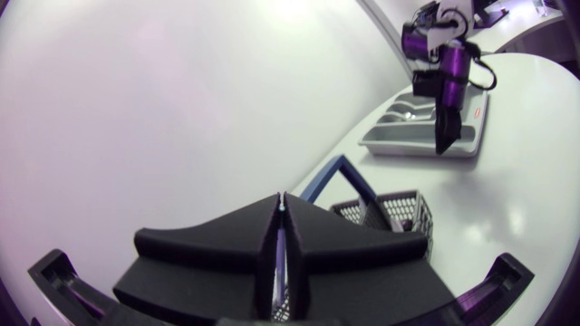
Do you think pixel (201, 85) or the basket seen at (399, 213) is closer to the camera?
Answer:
basket seen at (399, 213)
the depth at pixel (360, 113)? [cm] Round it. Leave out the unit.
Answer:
91
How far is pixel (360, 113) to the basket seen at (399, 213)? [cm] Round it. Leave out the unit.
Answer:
74
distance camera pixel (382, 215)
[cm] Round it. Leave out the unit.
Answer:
26
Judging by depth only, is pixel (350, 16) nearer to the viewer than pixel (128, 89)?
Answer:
No.
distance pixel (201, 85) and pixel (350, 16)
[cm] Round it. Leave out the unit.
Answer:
87
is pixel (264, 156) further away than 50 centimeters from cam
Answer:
Yes.
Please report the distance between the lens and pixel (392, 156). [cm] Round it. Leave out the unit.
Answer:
50
